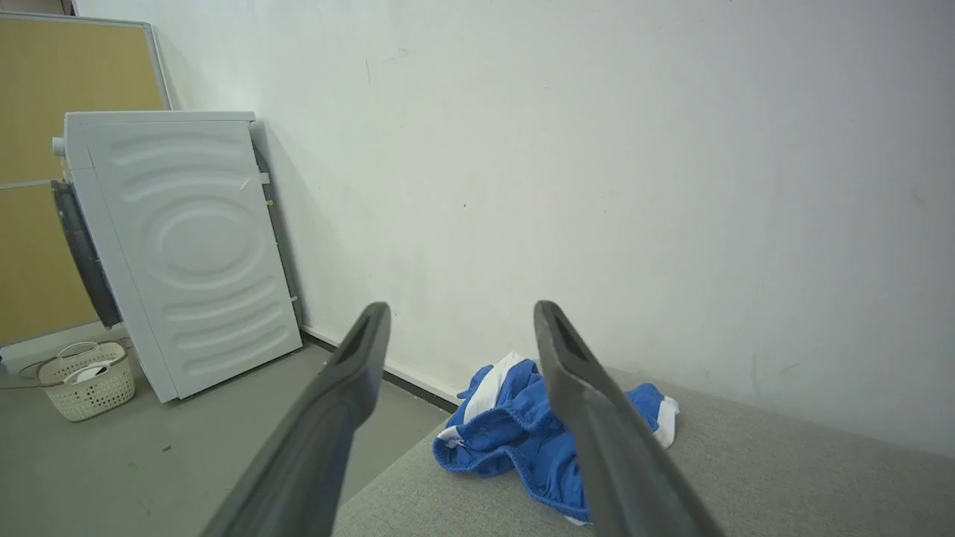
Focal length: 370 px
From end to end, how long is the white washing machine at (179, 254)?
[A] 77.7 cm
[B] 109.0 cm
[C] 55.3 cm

A

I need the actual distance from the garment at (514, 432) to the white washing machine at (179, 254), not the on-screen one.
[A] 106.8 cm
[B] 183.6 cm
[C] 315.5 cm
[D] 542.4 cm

A

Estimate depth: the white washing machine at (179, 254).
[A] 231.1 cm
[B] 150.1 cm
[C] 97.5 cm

C

